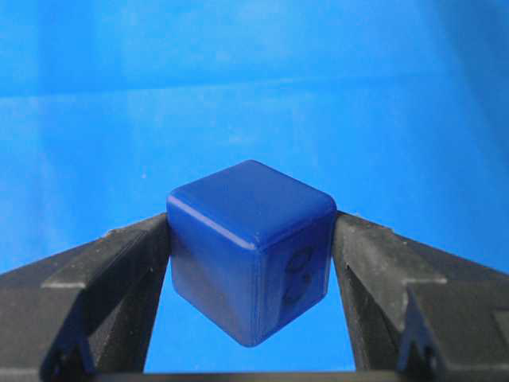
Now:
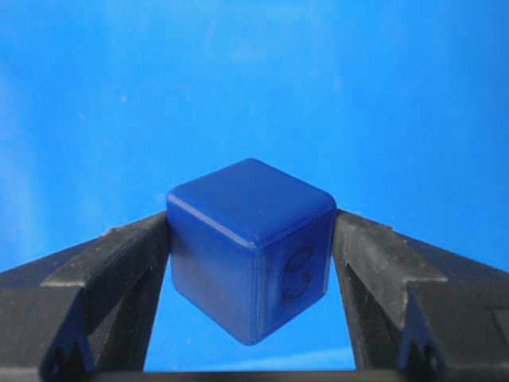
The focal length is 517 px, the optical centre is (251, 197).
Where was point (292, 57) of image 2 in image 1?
[265, 128]
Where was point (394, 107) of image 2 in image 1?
[349, 162]
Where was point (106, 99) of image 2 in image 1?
[117, 166]
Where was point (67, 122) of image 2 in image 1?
[86, 185]
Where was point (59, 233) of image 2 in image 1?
hidden
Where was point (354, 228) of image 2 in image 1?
on the gripper
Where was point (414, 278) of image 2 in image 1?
on the gripper
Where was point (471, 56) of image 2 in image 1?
[409, 120]
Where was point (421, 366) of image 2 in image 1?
on the gripper
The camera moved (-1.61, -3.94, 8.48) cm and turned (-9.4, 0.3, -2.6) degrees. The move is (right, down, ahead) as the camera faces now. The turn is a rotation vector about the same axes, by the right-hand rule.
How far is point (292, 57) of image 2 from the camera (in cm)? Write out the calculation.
Match in image 1: (265, 128)
Lens distortion: small
With the camera's turn undone = (265, 128) rotated by (9.4, -0.3, 2.6) degrees = (268, 40)
Disparity in x = 268 - 292 = -24 px
Pixels from centre = 268 - 251 = 17 px
Depth = (focal length × move right - pixels from centre × move ahead) / disparity = (517 × (-1.61) - 17 × 8.48) / (-24) = (-832.37 - 144.16) / (-24) = -976.53 / (-24) = 40.7 cm
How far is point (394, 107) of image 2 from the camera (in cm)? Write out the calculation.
Match in image 1: (349, 162)
Lens distortion: small
With the camera's turn undone = (349, 162) rotated by (9.4, -0.3, 2.6) degrees = (352, 80)
Disparity in x = 352 - 394 = -42 px
Pixels from centre = 352 - 251 = 101 px
Depth = (focal length × move right - pixels from centre × move ahead) / disparity = (517 × (-1.61) - 101 × 8.48) / (-42) = (-832.37 - 856.48) / (-42) = -1688.85 / (-42) = 40.2 cm
